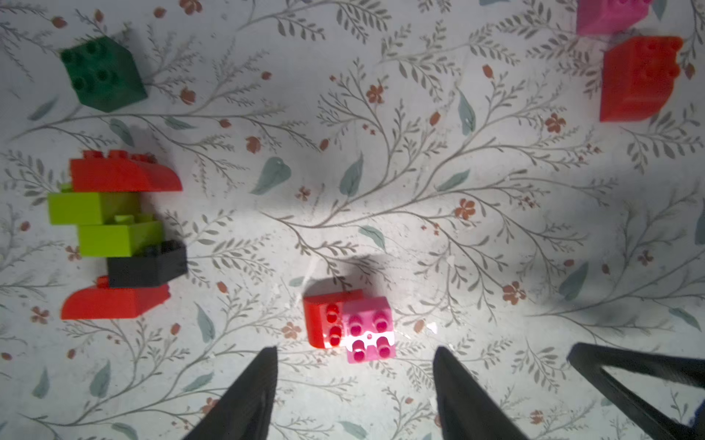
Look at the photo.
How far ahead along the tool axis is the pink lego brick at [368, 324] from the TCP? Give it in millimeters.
Approx. 48 millimeters.

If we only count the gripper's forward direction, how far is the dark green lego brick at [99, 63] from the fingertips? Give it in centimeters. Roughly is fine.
12 centimeters in the pointing direction.

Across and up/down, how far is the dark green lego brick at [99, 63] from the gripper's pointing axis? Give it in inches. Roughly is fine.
Move the gripper 6 inches to the left and 4 inches up.

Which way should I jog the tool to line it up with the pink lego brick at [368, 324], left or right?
Easy: right.

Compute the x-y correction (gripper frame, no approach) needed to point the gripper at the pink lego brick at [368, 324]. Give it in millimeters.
The alignment correction needed for the pink lego brick at [368, 324] in the gripper frame is 11 millimeters to the right and 38 millimeters down.

